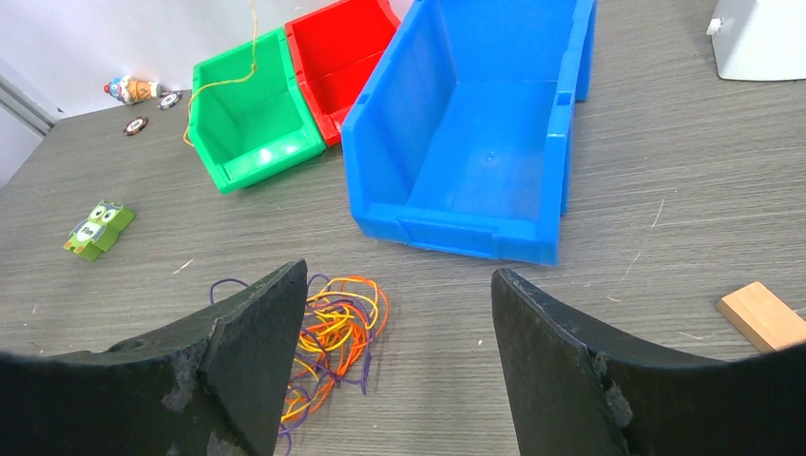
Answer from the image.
From the camera's viewpoint, does the small tan block located at (762, 317) sit closer or farther than the blue bin located at (457, 125)? Answer: Closer.
In this image, should the gripper shift left or right to widen the gap between itself and the small tan block located at (762, 317)? Answer: Left.
If the gripper wants to steer clear of the blue bin located at (457, 125), which way should it move laterally? Answer: Left.
To put the small tan block located at (762, 317) at the blue bin located at (457, 125), which way in the frame must it move? Answer with up or down. Answer: Up.
